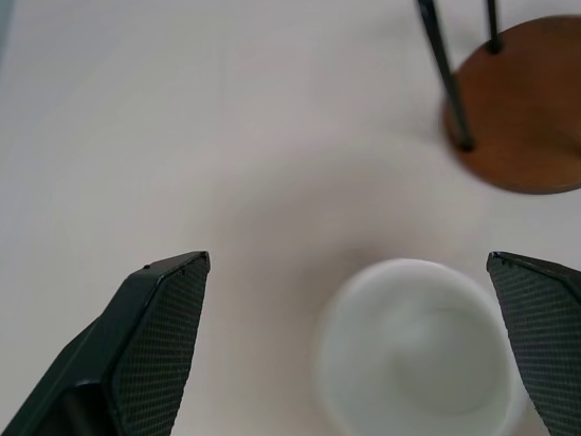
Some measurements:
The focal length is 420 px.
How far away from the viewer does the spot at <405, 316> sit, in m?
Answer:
0.210
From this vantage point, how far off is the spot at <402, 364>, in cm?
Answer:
21.3
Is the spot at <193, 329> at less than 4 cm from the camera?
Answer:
no
